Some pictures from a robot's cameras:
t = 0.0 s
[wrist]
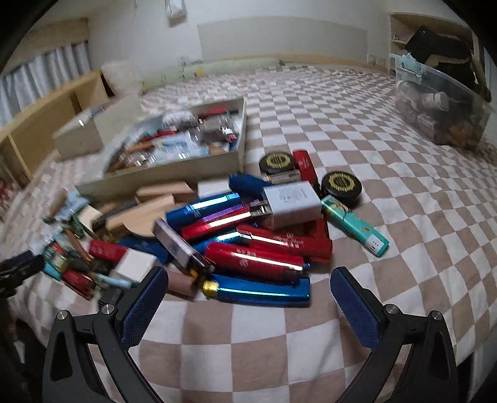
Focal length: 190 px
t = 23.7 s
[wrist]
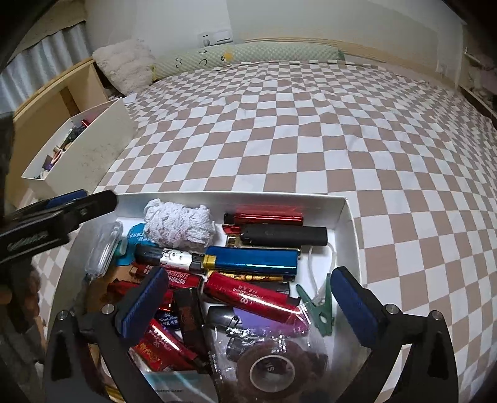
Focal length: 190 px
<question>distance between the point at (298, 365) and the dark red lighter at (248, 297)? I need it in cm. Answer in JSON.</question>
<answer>{"answer_cm": 7}</answer>
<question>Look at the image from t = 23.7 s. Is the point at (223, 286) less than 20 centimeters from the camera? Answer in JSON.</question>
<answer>{"answer": true}</answer>
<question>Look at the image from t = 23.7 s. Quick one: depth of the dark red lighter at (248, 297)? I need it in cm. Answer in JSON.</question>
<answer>{"answer_cm": 14}</answer>
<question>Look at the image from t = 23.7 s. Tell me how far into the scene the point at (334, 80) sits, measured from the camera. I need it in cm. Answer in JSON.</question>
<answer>{"answer_cm": 44}</answer>
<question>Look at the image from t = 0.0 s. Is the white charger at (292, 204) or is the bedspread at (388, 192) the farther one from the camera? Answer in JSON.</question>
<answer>{"answer": "bedspread"}</answer>
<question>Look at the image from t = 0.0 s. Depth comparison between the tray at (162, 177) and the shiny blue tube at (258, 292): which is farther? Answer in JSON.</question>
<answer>{"answer": "tray"}</answer>
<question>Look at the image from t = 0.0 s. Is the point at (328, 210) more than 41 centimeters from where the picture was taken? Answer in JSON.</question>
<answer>{"answer": false}</answer>
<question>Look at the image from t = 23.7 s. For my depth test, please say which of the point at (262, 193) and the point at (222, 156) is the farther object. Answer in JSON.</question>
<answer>{"answer": "point at (222, 156)"}</answer>
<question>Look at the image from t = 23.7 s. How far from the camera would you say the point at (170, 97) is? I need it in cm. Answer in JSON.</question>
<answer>{"answer_cm": 51}</answer>
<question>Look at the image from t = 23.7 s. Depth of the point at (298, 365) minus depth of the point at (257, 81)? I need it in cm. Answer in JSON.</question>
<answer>{"answer_cm": -37}</answer>
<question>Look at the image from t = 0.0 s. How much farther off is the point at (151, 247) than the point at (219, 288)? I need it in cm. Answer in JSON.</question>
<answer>{"answer_cm": 4}</answer>
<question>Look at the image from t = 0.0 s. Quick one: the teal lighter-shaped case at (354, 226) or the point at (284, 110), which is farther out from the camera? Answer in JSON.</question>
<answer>{"answer": "point at (284, 110)"}</answer>
